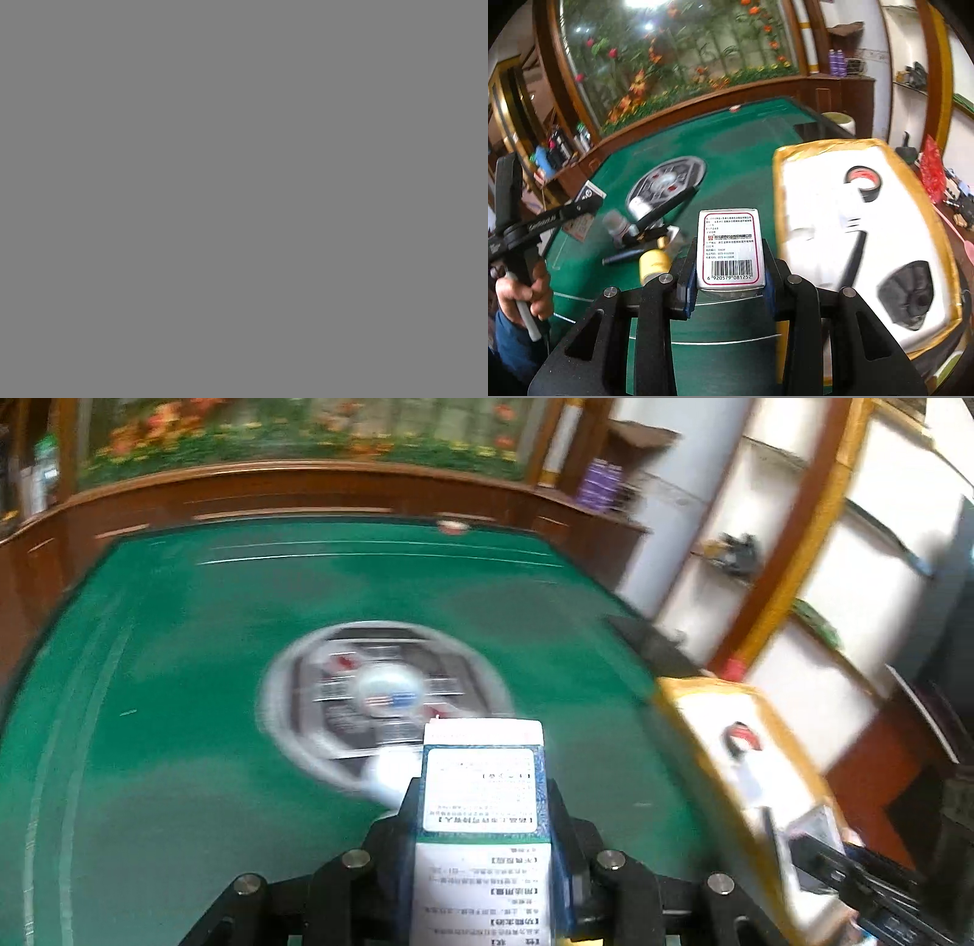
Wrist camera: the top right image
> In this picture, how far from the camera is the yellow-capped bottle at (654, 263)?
The range from the camera to the yellow-capped bottle at (654, 263) is 7.2 inches.
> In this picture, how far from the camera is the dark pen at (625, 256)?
The range from the camera to the dark pen at (625, 256) is 8.7 inches.
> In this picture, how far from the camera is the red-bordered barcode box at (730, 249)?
The range from the camera to the red-bordered barcode box at (730, 249) is 3.8 inches.
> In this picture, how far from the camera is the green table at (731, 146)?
The range from the camera to the green table at (731, 146) is 16.4 inches.
